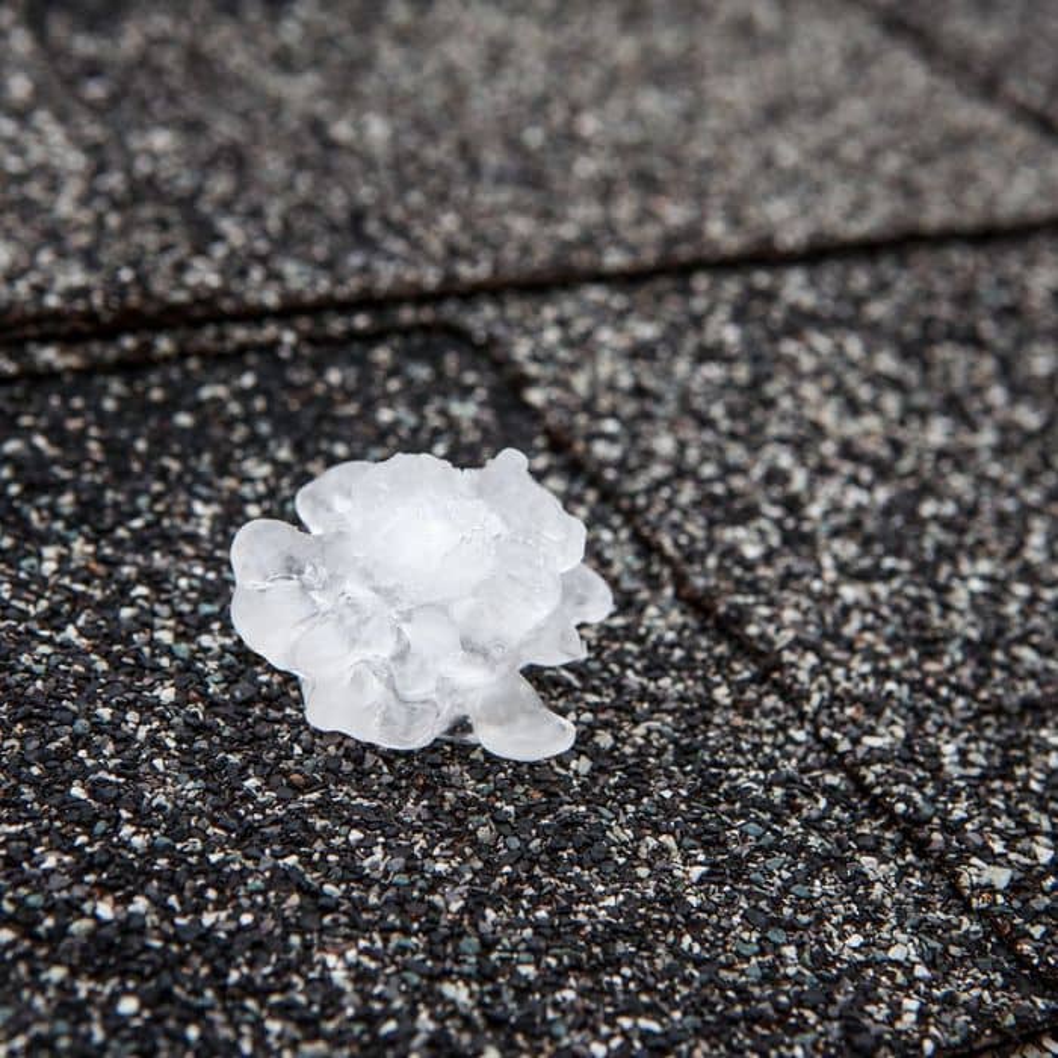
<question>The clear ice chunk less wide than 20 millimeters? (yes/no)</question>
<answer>no</answer>
